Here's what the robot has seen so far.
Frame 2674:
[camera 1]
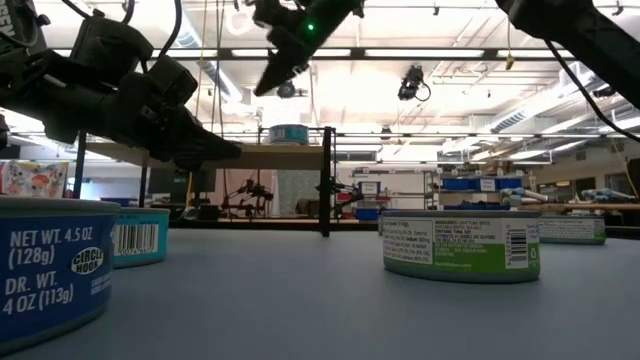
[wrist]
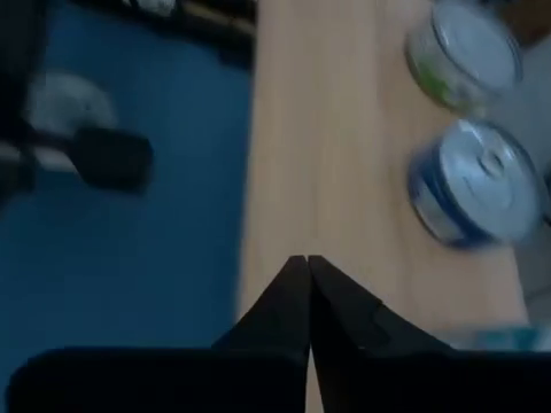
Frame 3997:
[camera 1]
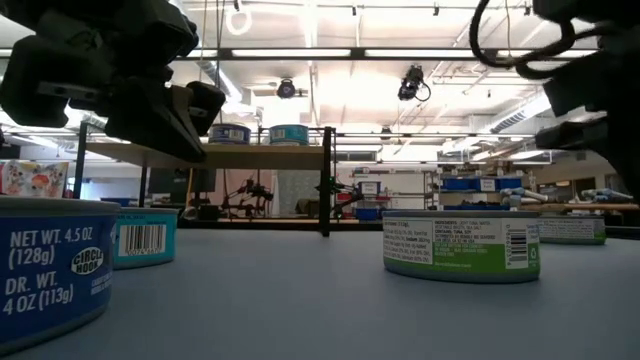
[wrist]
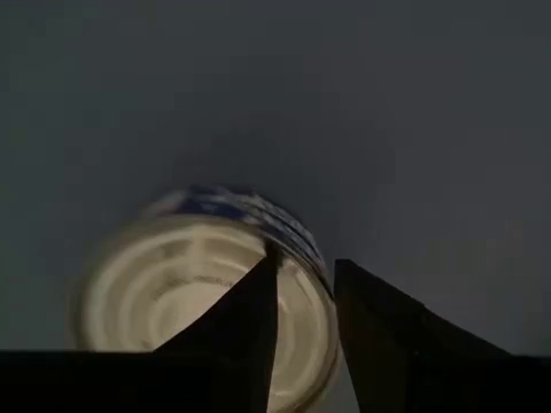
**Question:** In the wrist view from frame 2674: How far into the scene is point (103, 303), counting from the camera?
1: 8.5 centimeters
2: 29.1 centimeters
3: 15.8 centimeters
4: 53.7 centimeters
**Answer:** 2

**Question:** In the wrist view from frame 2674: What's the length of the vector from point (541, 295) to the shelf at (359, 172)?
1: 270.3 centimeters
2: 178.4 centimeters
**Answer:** 2

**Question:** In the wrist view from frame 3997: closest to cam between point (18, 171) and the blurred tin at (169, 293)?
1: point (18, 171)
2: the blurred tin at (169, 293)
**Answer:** 2

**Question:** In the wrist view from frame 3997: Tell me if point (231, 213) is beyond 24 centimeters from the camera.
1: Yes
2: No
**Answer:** 2

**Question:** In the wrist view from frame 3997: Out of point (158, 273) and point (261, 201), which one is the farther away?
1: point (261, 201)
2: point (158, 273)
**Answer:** 1

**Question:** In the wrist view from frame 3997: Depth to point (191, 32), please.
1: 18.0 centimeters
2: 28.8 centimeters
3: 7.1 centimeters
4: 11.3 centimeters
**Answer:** 4

